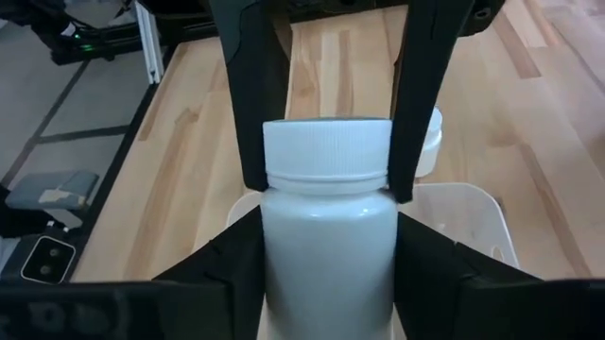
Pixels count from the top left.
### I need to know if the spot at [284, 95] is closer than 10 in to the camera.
yes

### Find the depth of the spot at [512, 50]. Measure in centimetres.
Its depth is about 39.2 cm.

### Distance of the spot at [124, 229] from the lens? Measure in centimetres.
Somewhere near 35.8 cm.

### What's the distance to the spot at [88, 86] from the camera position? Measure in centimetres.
The camera is 217.6 cm from the spot at [88, 86].

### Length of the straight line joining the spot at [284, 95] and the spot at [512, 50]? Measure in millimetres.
roughly 419 mm

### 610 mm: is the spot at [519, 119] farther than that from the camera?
no

